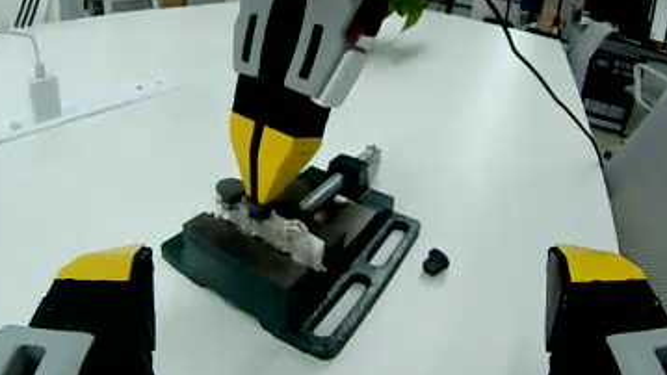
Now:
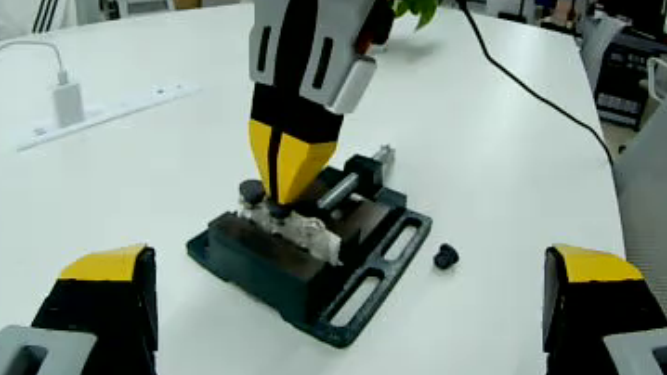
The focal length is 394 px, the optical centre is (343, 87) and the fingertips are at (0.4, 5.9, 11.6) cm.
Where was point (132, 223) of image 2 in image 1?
[105, 224]
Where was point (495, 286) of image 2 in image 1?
[486, 293]
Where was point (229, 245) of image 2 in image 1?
[205, 248]
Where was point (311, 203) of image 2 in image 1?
[292, 204]
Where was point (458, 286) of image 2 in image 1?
[448, 293]
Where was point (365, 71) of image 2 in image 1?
[355, 62]
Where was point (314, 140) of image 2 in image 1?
[299, 134]
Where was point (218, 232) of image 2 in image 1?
[194, 234]
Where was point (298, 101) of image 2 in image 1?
[283, 92]
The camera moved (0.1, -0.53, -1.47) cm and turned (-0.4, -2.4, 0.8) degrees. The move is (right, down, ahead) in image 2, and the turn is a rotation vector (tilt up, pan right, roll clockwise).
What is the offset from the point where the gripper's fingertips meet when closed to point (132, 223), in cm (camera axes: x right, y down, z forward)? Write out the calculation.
Same point in image 1: (105, 224)
Lens distortion: too large to triangulate
Depth by eye: about 26.9 cm
Right of the camera: about -16.9 cm
Down from the camera: about 10.9 cm
Offset = (right, down, depth) - fingertips = (-16.9, 10.9, 26.9) - (0.4, 5.9, 11.6) = (-17.3, 5.0, 15.3) cm
Between the fingers? no
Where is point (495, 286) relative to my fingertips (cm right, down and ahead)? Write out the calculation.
Same point in image 1: (486, 293)
Lens distortion: too large to triangulate
Depth by eye: about 24.7 cm
Right of the camera: about 11.1 cm
Down from the camera: about 14.6 cm
Offset = (right, down, depth) - fingertips = (11.1, 14.6, 24.7) - (0.4, 5.9, 11.6) = (10.7, 8.7, 13.1) cm
Between the fingers? no
